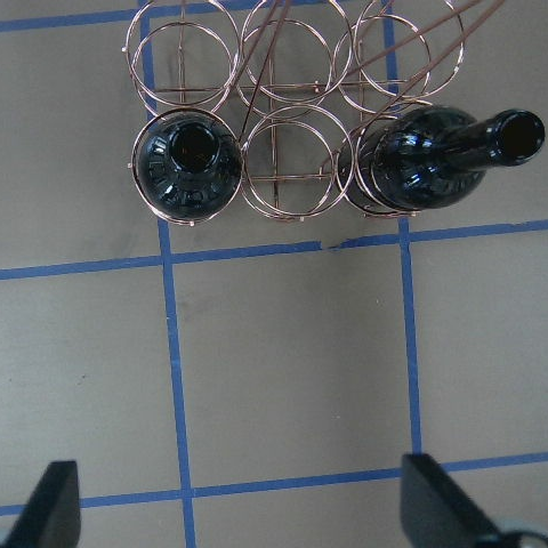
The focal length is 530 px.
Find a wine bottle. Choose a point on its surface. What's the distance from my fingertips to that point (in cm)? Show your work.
Where the fingertips would meet: pixel (236, 468), depth: about 16.0 cm
Wine bottle: pixel (428, 159), depth: about 34.4 cm
Ahead = object depth - fingertip depth = 34.4 - 16.0 = 18.4 cm
Right of the fingertips: about 13.8 cm
Down from the fingertips: about -13.3 cm
Distance = sqrt(ahead^2 + right^2 + down^2) = sqrt(18.4^2 + 13.8^2 + (-13.3)^2) = 26.6 cm
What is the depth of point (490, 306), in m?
0.533
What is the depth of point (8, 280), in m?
0.522
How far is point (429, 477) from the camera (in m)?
0.130
